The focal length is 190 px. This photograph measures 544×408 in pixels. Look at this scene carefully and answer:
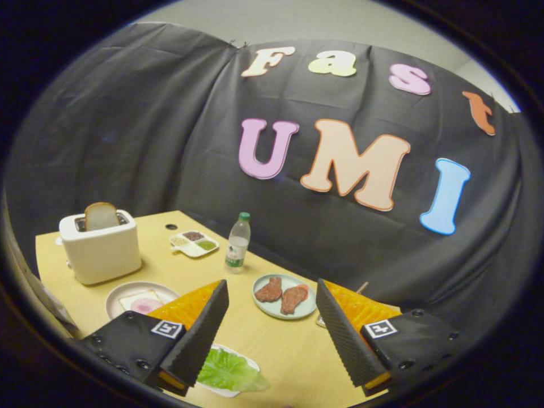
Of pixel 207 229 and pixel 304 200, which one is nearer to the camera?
pixel 304 200

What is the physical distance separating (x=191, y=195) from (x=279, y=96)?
0.720 m

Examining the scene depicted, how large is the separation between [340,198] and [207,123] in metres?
0.795

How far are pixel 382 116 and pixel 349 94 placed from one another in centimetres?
15.8

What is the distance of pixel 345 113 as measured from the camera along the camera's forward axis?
1.845 ft

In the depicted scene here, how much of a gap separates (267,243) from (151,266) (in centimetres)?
49.2

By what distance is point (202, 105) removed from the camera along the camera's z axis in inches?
34.24

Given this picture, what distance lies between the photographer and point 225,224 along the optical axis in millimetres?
895

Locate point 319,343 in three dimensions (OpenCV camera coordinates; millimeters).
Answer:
(116, 402, 327)

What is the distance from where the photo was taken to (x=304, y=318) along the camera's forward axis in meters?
0.416

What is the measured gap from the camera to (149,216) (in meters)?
0.758

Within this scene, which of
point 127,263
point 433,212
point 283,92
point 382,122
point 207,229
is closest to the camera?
point 127,263

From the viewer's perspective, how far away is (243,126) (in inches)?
30.11

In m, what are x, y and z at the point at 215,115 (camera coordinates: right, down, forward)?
(-0.302, -0.536, 0.848)

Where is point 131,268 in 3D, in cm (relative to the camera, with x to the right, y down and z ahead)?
(-38.9, 19.6, 36.7)

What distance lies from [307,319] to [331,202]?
45.1 centimetres

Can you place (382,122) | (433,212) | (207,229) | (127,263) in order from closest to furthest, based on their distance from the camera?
(127,263) < (433,212) < (382,122) < (207,229)

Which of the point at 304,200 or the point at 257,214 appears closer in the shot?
the point at 304,200

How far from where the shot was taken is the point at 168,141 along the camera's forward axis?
81.7 cm

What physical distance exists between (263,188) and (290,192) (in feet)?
0.404

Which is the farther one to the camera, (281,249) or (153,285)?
(281,249)

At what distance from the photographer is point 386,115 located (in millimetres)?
494

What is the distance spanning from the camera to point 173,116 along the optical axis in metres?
0.777
